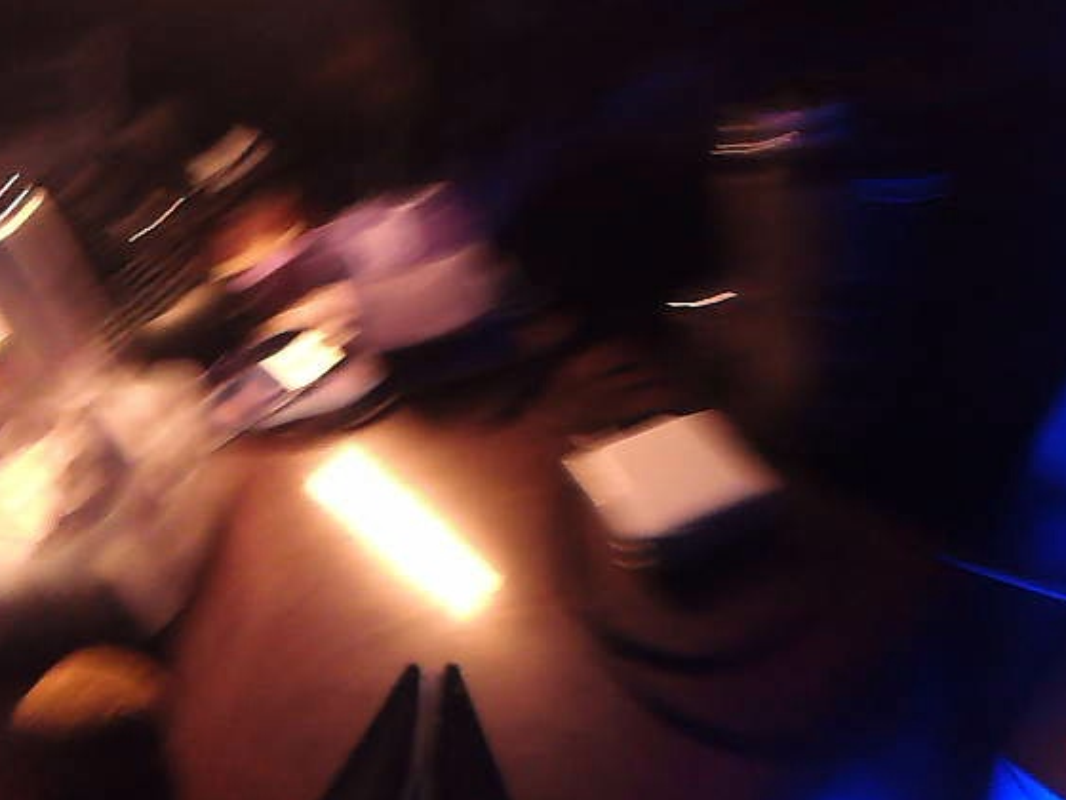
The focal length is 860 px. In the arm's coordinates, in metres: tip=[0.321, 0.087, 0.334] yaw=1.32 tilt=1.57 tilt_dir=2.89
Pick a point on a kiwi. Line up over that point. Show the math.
Kiwi: at (84, 692)
Spot straight below the gripper: below the image
Gap right in the image ≈ -0.235 m
Gap up in the image ≈ 0.194 m
Image right, in the arm's axes = (cos(yaw), sin(yaw)) = (cos(1.32), sin(1.32)) = (0.248, 0.969)
Image up, in the arm's axes = (-sin(yaw), cos(yaw)) = (-0.969, 0.248)
Move = gap right × image right + gap up × image up = -0.235 × (0.248, 0.969) + 0.194 × (-0.969, 0.248) = (-0.246, -0.180) m
Target = tip + move = (0.321, 0.087) + (-0.246, -0.180) = (0.075, -0.093) m
Length of the move = √((-0.246)² + (-0.180)²) = 0.305 m
Lined up already (within 0.02 m)? 0.305 ≥ 0.02, so no
